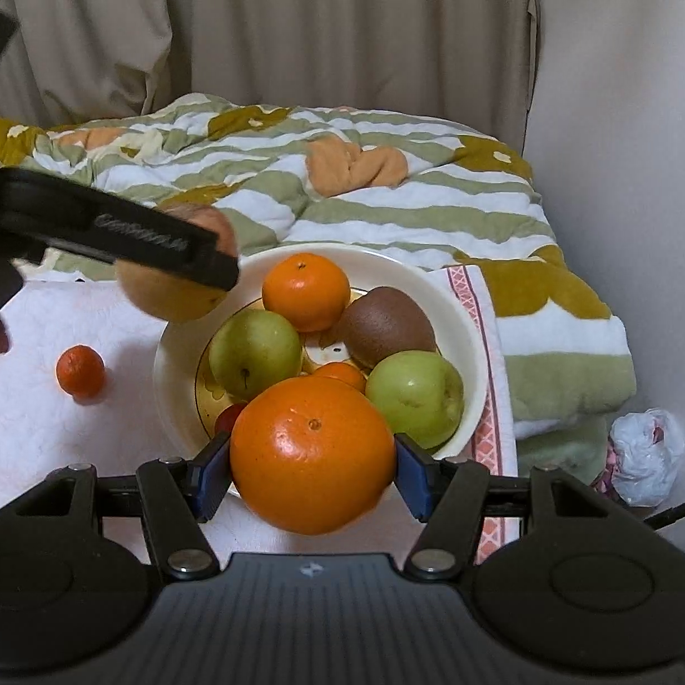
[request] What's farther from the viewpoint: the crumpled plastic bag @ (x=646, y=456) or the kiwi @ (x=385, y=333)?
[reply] The crumpled plastic bag is more distant.
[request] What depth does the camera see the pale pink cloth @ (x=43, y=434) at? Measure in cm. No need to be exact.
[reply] Depth: 25 cm.
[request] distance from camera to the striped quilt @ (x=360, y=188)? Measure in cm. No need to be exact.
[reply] Around 80 cm.
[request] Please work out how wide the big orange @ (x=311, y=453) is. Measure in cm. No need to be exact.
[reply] My estimate is 5 cm.
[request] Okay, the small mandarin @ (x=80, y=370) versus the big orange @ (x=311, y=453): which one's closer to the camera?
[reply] It's the big orange.
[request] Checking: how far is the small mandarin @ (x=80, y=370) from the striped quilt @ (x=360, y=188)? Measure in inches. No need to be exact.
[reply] roughly 27 in
